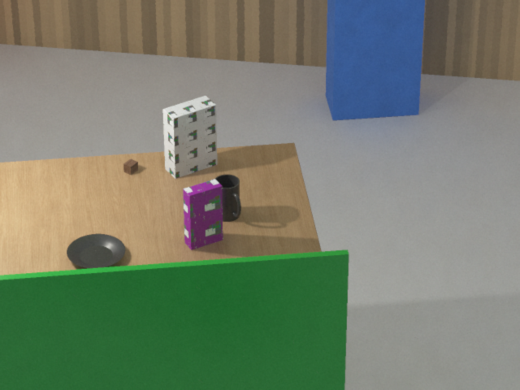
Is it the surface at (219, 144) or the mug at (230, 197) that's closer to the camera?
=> mug at (230, 197)
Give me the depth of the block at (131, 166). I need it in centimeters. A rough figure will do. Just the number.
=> 548
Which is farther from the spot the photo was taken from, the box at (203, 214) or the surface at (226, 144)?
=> surface at (226, 144)
